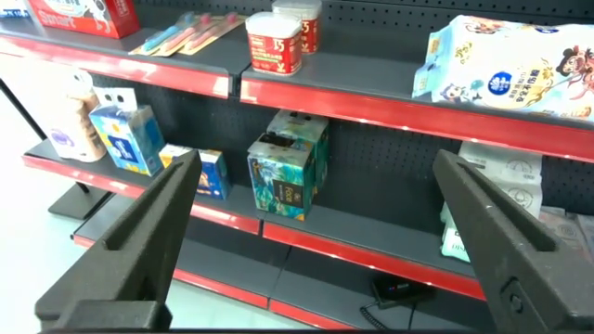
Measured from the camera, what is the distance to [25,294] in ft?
3.259

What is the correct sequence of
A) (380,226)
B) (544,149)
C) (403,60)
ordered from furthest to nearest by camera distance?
(380,226) > (403,60) > (544,149)

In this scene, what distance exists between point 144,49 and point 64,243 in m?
0.944

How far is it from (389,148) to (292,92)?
444 millimetres

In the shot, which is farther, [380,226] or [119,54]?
[380,226]

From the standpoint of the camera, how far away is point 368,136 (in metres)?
0.834

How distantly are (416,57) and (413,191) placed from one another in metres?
0.395

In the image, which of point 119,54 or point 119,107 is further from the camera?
point 119,107

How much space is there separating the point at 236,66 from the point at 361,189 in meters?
0.479

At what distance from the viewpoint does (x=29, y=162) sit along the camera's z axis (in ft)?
2.956

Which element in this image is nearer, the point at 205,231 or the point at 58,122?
the point at 58,122

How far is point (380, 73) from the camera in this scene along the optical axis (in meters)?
0.498

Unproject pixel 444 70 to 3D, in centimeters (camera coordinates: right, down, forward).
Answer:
(19.7, -13.6, 41.2)

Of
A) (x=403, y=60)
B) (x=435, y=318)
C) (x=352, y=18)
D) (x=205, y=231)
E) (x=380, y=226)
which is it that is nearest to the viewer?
(x=403, y=60)

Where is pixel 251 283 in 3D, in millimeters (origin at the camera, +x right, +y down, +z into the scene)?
(-147, 351, 959)

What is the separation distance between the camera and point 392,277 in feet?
3.225

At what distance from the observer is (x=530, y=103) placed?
1.305 feet

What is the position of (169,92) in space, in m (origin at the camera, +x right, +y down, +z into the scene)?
(-0.394, -0.244, 0.935)

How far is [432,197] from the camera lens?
817mm

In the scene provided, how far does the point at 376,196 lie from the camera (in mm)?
817

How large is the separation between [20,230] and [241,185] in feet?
3.196

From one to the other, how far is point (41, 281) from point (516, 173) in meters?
1.443

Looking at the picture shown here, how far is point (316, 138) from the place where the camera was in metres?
0.700
